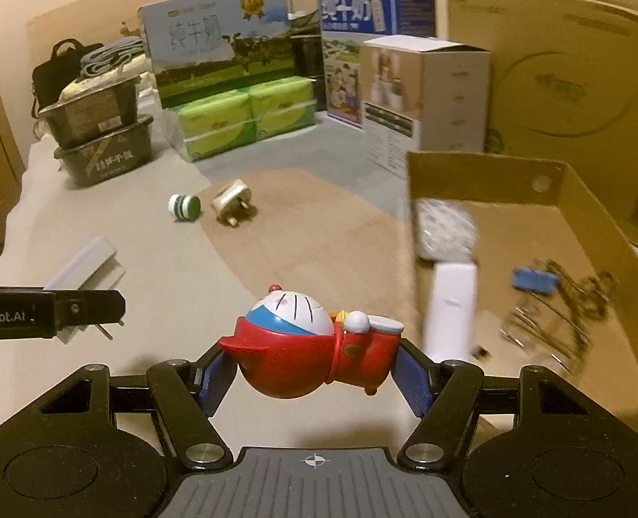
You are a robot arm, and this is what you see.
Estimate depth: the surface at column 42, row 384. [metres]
0.258 metres.
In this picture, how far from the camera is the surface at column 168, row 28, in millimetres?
510 millimetres.
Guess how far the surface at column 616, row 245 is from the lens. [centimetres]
27.2 centimetres.
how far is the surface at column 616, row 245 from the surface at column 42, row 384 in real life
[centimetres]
54.9 centimetres.
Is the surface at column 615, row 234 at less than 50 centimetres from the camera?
Yes.
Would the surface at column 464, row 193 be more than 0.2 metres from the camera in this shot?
Yes.
